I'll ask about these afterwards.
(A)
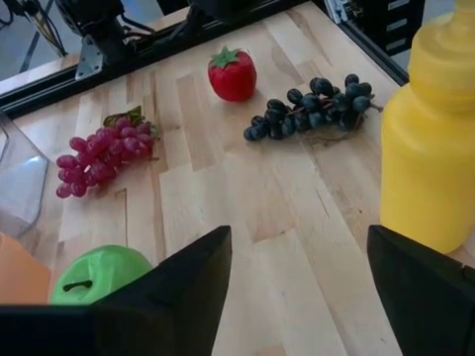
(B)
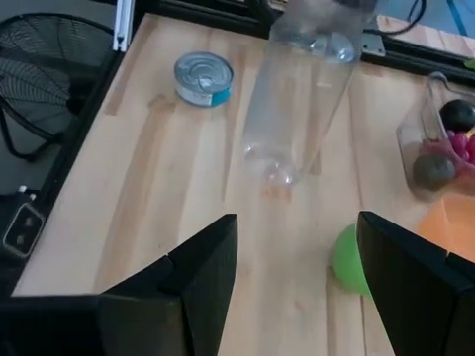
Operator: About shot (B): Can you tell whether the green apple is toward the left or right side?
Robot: right
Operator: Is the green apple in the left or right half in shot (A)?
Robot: left
